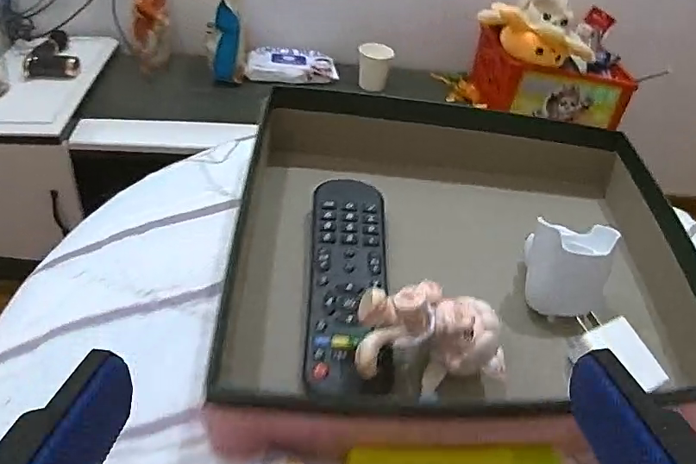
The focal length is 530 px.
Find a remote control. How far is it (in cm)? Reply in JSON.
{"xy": [347, 222], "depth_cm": 32.2}
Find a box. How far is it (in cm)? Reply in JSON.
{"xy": [467, 180], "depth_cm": 39.6}
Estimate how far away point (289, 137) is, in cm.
38.2
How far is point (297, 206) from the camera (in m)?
0.35
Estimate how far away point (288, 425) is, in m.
0.20
